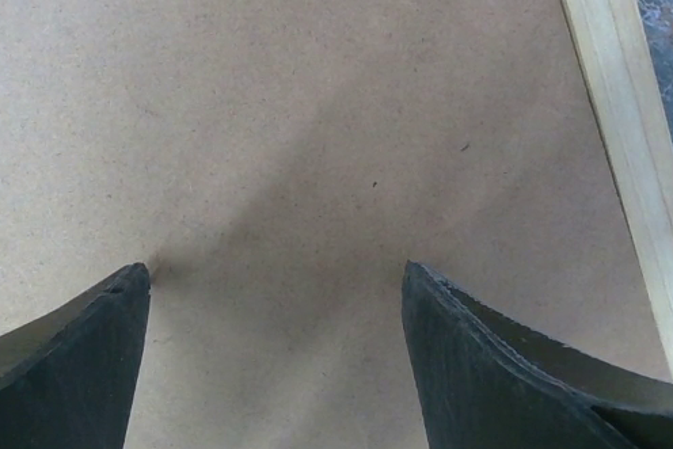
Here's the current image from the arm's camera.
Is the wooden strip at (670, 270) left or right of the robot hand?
Right.
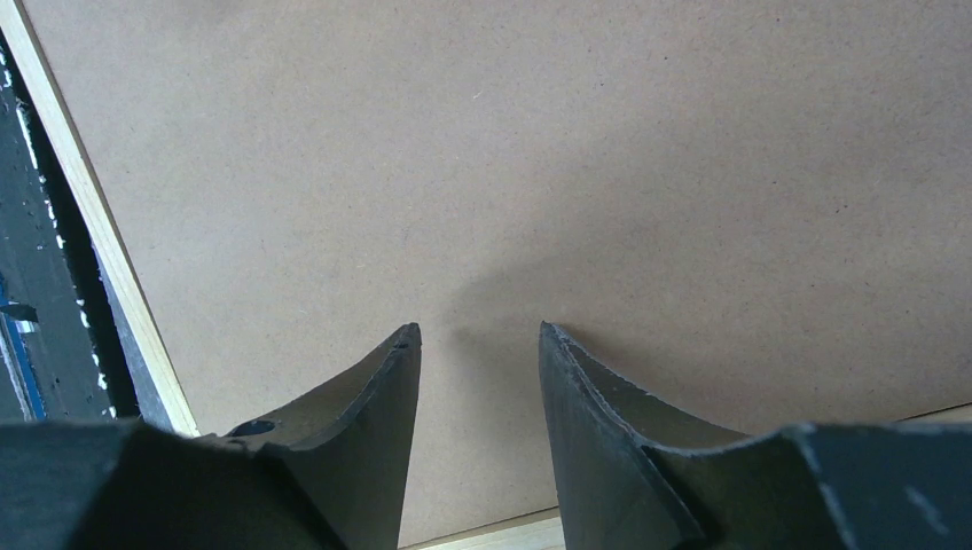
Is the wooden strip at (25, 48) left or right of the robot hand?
Left.
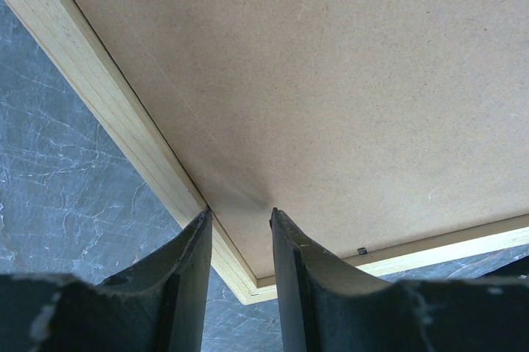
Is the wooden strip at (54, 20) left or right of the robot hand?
Left.
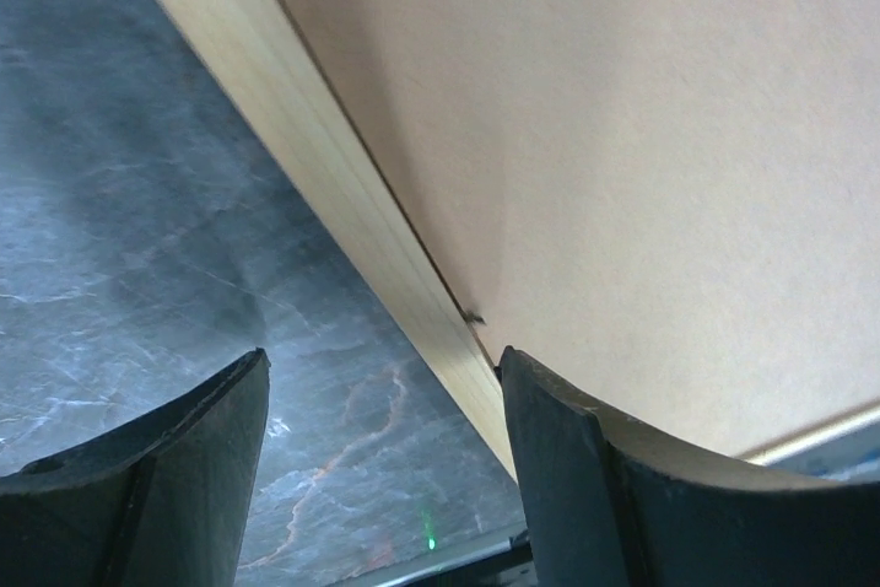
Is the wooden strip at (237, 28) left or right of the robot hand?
Left.
